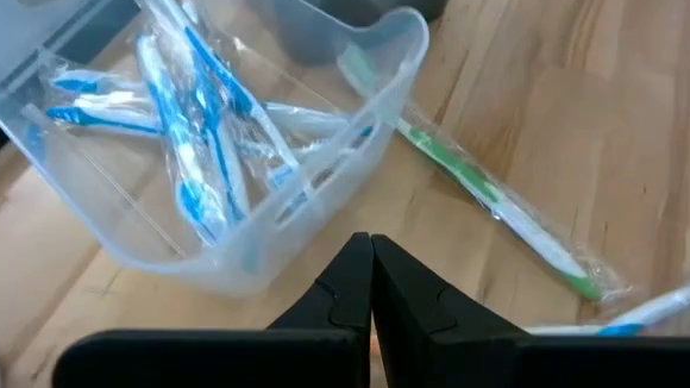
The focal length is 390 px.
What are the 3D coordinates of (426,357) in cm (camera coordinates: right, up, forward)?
(1.3, -2.6, 6.1)

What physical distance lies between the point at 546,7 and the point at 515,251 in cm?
19.0

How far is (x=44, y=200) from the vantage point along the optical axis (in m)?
0.204

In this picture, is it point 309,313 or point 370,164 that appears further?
point 370,164

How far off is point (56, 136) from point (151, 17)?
0.088m

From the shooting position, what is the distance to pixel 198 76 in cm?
20.1

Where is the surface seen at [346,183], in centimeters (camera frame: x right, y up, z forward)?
(0.1, 0.5, 19.6)

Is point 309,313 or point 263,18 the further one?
point 263,18

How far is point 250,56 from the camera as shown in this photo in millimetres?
249

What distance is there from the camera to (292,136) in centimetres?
20.8

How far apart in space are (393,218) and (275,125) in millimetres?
81

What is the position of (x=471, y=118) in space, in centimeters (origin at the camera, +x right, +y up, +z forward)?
(7.4, 4.5, 22.9)

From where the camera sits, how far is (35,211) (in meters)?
0.201

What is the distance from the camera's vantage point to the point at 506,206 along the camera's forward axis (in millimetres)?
196

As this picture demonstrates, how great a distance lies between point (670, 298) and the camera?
0.535ft

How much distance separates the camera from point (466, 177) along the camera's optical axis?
8.12 inches

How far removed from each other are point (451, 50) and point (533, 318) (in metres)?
0.171

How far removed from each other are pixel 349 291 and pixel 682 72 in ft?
0.948

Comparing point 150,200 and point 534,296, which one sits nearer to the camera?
point 534,296

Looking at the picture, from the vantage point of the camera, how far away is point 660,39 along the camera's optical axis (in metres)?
0.258

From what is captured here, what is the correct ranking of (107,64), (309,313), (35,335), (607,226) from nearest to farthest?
(309,313), (35,335), (607,226), (107,64)

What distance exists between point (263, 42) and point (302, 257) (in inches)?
6.00

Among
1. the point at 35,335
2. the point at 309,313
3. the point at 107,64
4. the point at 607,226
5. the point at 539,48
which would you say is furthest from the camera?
the point at 539,48
